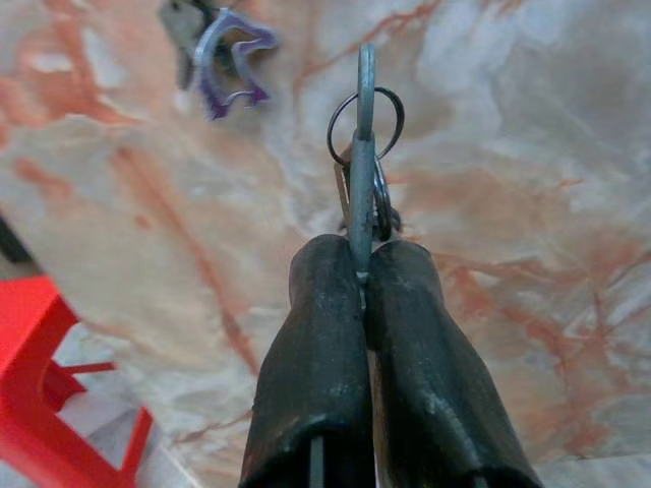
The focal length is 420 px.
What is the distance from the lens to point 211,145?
10.41 inches

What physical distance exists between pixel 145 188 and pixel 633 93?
31.7cm

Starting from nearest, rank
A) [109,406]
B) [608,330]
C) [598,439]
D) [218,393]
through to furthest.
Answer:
1. [608,330]
2. [218,393]
3. [598,439]
4. [109,406]

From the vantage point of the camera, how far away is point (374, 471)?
0.06 m

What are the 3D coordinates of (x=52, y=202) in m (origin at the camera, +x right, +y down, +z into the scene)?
(-0.194, -0.030, 0.290)

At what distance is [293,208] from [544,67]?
0.587 ft

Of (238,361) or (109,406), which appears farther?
(109,406)

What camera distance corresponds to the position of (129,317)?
35.9 cm

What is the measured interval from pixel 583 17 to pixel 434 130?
0.10 meters

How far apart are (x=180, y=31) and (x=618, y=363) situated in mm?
463

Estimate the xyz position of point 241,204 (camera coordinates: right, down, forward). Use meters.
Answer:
(-0.060, -0.028, 0.291)

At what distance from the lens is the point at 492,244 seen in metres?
0.31

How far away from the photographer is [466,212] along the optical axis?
294mm

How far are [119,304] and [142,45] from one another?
21.7 cm

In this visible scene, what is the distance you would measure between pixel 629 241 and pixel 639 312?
0.09 meters

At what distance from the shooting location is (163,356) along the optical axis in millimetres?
389

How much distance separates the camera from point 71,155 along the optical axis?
26.8 cm

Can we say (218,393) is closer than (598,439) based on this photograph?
Yes

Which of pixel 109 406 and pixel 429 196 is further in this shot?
pixel 109 406

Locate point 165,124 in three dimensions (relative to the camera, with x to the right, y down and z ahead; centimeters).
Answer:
(-10.1, -7.5, 25.6)

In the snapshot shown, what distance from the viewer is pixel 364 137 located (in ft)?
0.29

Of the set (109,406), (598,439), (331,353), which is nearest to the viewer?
(331,353)

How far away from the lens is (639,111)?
0.25 m
